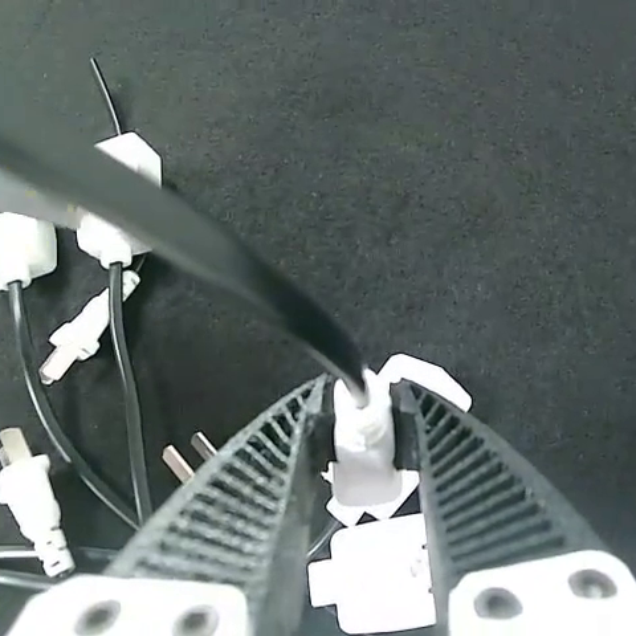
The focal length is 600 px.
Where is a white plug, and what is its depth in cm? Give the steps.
Location: (25, 490)
Edge pixels: (10, 428), (45, 573)
Apparent span = √((45 - 10)² + (573 - 428)²) = 149 px
Real span ≈ 5.3 cm
Depth = focal length × real span / apparent span = 600 × 5.3 / 149 = 21.3 cm
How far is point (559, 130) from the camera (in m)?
0.266
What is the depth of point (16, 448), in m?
0.213
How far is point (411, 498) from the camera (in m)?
0.198
